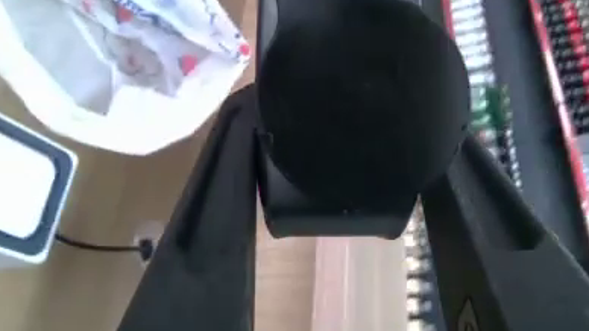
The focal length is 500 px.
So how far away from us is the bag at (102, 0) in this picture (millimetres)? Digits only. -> 526
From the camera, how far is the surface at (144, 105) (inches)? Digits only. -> 21.2
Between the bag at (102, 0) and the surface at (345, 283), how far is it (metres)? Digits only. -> 0.392
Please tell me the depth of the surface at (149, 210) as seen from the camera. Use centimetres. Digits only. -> 58.7
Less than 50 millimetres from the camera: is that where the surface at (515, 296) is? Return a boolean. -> false
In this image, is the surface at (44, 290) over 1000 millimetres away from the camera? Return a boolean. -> false
